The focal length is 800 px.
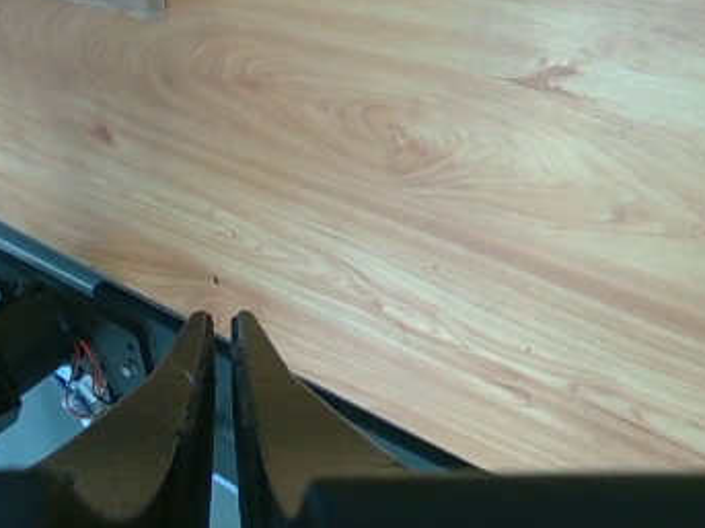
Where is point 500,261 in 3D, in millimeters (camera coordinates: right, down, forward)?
(57, -1, 329)

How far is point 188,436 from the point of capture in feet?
0.287

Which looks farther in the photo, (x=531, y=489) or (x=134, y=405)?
(x=134, y=405)

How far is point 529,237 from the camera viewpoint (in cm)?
31.5

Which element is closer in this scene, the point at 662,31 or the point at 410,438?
the point at 662,31

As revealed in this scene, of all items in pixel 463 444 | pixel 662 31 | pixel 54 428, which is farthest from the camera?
pixel 54 428

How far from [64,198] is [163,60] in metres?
0.168

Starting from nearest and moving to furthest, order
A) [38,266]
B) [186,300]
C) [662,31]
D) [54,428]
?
[662,31]
[186,300]
[38,266]
[54,428]

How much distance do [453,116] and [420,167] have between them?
2.9 cm

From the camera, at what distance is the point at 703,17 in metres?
0.240

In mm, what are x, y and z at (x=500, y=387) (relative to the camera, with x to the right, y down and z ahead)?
(63, 54, 366)

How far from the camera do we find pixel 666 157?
0.880 ft

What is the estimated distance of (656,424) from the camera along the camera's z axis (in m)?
0.329

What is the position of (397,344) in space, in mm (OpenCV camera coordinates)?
(20, 38, 391)

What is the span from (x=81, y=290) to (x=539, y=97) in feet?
1.209

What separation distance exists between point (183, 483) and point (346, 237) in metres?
0.295

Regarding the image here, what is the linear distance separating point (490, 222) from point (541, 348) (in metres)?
0.058

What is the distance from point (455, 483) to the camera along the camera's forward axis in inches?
1.40

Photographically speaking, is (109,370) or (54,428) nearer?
(109,370)

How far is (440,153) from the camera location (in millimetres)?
317

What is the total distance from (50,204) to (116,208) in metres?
0.077

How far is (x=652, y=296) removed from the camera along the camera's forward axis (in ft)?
0.982

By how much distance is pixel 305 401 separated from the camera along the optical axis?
0.100 metres
